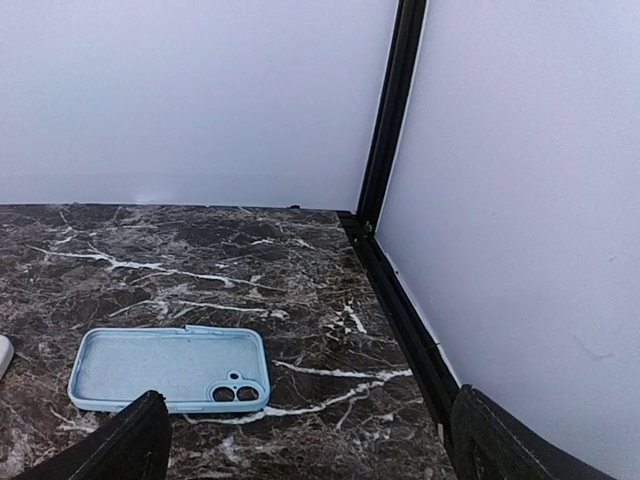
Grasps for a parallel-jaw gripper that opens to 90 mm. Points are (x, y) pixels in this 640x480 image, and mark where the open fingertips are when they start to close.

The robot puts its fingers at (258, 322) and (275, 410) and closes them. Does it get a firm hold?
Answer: No

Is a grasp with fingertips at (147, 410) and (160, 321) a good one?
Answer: Yes

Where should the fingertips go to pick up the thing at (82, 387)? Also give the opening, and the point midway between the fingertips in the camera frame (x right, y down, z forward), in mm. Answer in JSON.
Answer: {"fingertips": [[154, 408], [166, 324]], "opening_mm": 83, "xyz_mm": [-117, 95, 237]}

